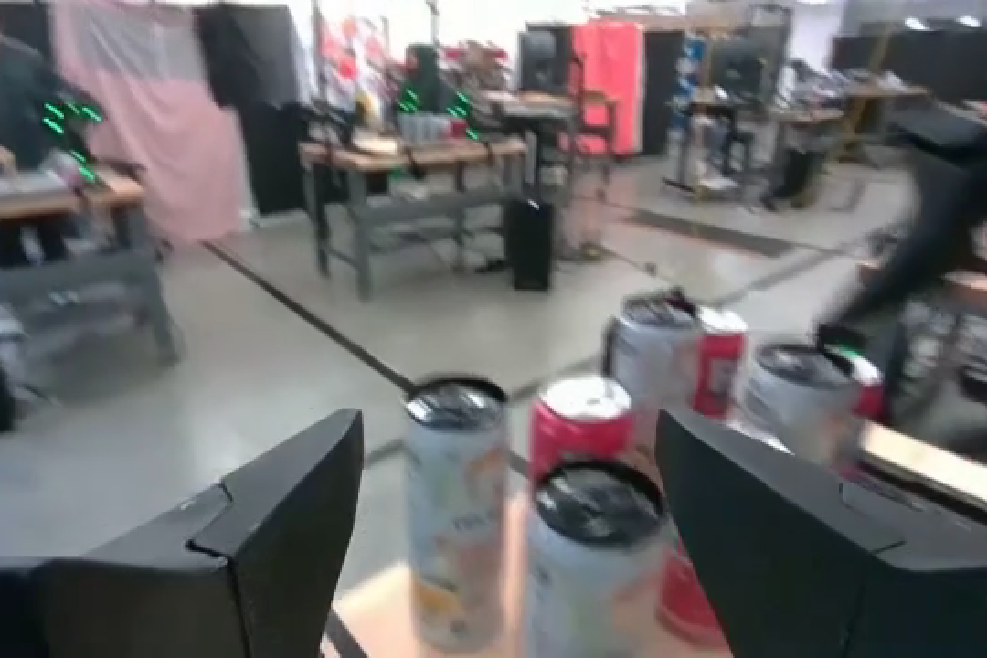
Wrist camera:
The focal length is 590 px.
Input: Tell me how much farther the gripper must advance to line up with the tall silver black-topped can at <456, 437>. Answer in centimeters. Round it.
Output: 15 centimeters
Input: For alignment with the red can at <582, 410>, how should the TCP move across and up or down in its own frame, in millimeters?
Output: 62 millimeters to the right, then 111 millimeters down
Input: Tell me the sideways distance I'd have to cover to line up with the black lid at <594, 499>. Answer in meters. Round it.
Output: 0.04 meters to the right
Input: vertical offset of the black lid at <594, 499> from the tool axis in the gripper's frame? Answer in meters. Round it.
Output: 0.09 meters down
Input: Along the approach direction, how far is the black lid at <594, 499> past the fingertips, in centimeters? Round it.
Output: 10 centimeters
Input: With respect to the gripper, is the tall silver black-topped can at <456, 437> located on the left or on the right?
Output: left
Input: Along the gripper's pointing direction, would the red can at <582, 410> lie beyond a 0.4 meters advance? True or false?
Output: false
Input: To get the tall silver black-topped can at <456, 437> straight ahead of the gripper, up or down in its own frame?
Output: down
